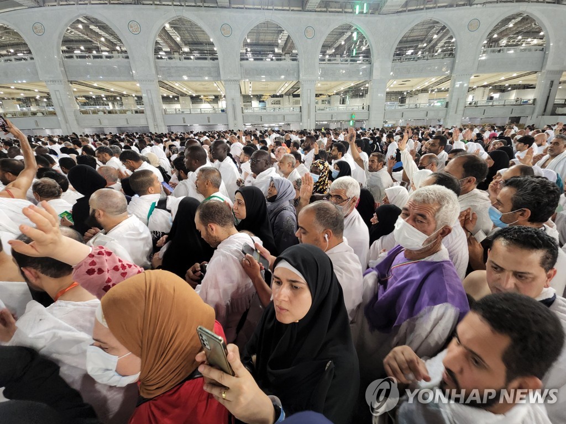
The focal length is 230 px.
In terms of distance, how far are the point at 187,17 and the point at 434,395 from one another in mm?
20801

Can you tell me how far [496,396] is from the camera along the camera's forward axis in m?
0.79

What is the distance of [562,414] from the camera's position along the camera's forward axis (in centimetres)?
101

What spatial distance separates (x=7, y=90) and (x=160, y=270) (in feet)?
101

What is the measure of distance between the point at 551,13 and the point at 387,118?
11.3m

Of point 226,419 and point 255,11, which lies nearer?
point 226,419

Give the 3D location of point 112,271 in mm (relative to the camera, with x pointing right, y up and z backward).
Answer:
(-1090, -380, -1490)

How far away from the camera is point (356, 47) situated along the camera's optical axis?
22078 mm

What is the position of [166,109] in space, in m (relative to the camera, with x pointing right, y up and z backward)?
(-9.07, 7.96, -18.09)

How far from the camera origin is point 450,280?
4.35ft

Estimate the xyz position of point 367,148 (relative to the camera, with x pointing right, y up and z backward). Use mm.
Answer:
(2938, 2225, -8125)

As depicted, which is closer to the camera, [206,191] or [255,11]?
[206,191]

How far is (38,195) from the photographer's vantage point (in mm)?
2732

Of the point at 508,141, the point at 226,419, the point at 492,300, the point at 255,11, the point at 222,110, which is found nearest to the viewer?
the point at 492,300

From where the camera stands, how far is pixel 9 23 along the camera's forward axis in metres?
14.5

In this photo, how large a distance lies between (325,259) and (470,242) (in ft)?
5.84

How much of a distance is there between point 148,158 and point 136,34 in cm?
1525

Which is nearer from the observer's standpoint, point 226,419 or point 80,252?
point 226,419

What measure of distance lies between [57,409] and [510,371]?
1.81m

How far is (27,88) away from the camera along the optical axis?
757 inches

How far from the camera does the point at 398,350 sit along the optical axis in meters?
1.18

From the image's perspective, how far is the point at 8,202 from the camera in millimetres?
2348

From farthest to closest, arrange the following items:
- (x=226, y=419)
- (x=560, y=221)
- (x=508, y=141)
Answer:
(x=508, y=141) → (x=560, y=221) → (x=226, y=419)
